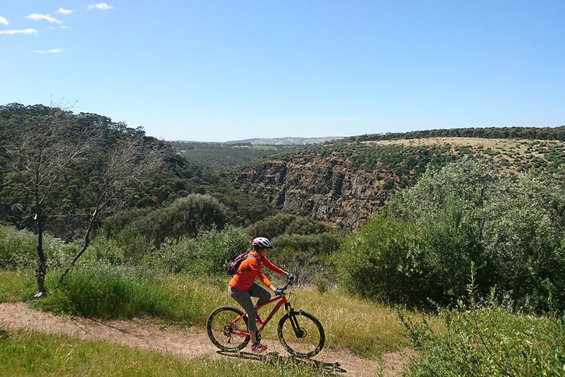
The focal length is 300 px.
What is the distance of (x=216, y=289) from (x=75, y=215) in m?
28.8

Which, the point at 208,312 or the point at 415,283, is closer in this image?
the point at 208,312

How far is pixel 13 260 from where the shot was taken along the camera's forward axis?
41.1 feet

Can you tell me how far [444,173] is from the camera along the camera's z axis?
1614cm

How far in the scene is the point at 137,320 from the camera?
677 cm

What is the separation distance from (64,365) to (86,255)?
12428 mm

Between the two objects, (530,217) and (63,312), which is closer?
(63,312)

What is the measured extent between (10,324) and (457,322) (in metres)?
7.84

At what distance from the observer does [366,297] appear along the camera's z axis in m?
10.8

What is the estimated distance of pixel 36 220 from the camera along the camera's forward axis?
759cm

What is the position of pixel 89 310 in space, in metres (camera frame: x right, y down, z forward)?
(-4.36, 2.74, 6.80)

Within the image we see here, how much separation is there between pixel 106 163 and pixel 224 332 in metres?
6.81

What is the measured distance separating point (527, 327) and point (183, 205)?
31062 mm

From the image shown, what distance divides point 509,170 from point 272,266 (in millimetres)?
45390

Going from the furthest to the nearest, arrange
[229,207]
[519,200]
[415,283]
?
[229,207] → [519,200] → [415,283]

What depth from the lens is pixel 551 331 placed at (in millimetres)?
4199

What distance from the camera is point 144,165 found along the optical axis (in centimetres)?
893

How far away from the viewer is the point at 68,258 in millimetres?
14203

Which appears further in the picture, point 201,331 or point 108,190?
point 108,190

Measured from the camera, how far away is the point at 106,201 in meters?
8.38

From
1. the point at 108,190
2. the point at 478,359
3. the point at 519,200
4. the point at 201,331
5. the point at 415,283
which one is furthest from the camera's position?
the point at 519,200

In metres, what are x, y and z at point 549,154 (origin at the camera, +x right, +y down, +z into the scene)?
(39.26, -5.05, 44.44)

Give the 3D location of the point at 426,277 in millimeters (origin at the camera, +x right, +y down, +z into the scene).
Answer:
(4875, 3017, 10203)
